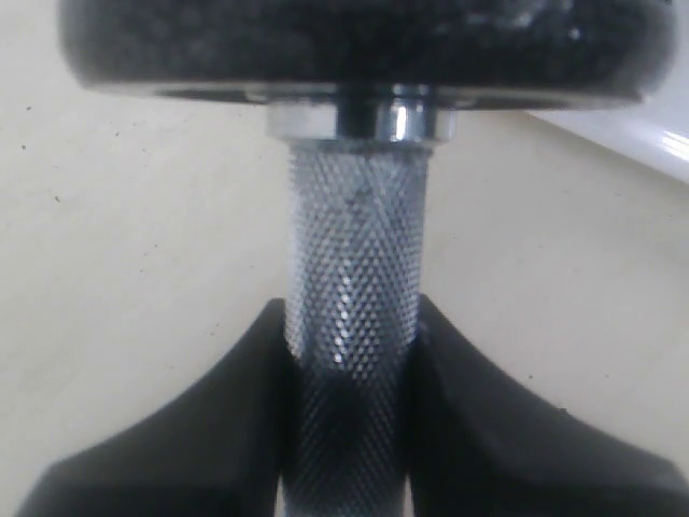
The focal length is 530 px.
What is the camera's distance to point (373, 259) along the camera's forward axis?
9.1 centimetres

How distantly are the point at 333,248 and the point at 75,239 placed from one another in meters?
0.175

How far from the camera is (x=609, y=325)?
185 mm

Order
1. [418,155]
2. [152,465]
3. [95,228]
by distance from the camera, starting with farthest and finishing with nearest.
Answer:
[95,228] > [418,155] > [152,465]

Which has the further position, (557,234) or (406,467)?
(557,234)

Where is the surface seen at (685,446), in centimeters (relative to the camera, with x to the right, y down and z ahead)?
(11.0, 6.8, 17.2)

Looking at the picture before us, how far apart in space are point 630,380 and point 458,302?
0.201 ft

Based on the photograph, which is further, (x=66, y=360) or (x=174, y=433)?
(x=66, y=360)

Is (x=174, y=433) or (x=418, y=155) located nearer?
(x=174, y=433)

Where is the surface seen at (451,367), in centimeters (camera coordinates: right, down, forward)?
(1.8, 2.2, 8.9)

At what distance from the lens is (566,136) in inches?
8.16

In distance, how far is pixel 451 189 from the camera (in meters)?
0.208

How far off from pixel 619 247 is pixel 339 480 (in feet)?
0.471

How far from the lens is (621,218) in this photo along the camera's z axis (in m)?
0.195

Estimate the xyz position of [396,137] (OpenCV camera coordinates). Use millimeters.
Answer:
(9, -16, 85)

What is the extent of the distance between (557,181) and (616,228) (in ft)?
0.088

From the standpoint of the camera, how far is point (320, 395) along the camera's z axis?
9.7cm

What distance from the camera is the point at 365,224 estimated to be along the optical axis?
0.292 ft

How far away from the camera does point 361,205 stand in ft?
0.289

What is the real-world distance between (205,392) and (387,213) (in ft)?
0.133

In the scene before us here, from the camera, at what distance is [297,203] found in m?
0.093

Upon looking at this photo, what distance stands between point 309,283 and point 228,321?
0.121 metres

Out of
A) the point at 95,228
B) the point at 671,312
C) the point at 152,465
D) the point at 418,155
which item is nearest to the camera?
the point at 152,465
